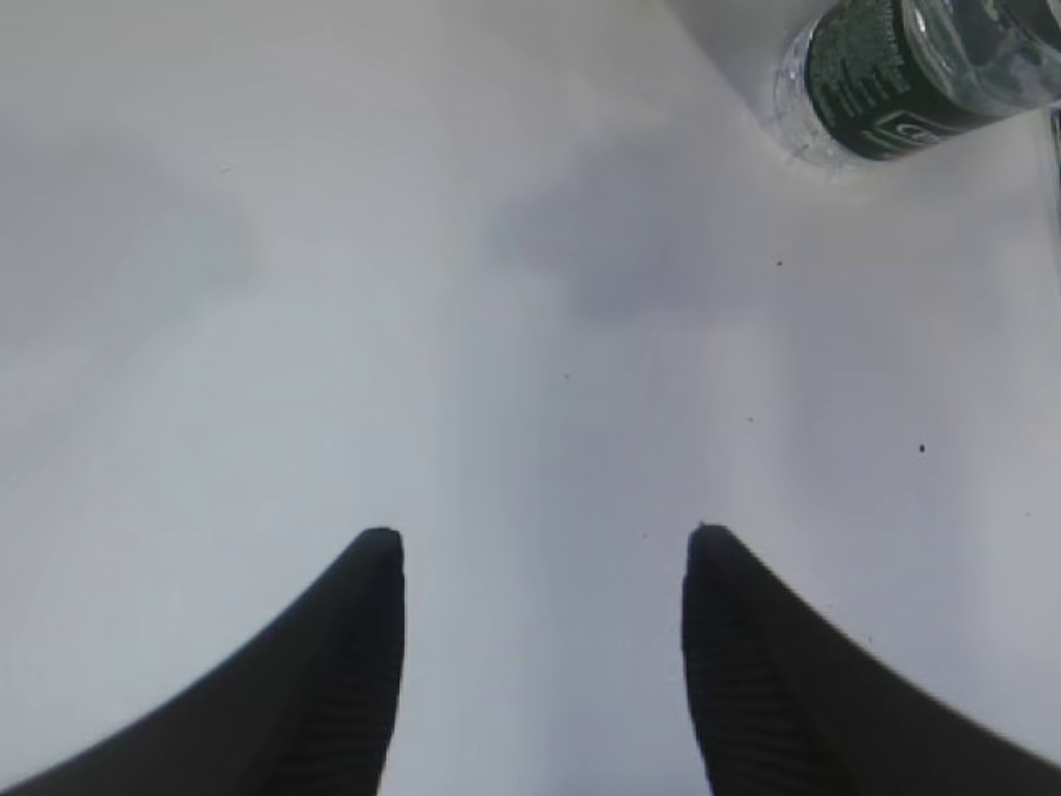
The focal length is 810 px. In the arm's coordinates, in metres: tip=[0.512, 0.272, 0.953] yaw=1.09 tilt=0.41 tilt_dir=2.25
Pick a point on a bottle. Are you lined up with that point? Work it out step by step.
Bottle: pixel (886, 78)
Spot straight below the gripper: (453, 462)
Gap right in the image ~ 0.123 m
Gap up in the image ~ 0.122 m
Image right, in the arm's axes = (cos(yaw), sin(yaw)) = (cos(1.09), sin(1.09)) = (0.462, 0.887)
Image up, in the arm's axes = (-sin(yaw), cos(yaw)) = (-0.887, 0.462)
Move = gap right * image right + gap up * image up = 0.123 * (0.462, 0.887) + 0.122 * (-0.887, 0.462) = (-0.051, 0.165) m
New position = tip + move = (0.512, 0.272) + (-0.051, 0.165) = (0.461, 0.437) m
Length of the move = sqrt((-0.051)**2 + 0.165**2) = 0.173 m
Lined up (within 0.02 m)? 0.173 >= 0.02, so no
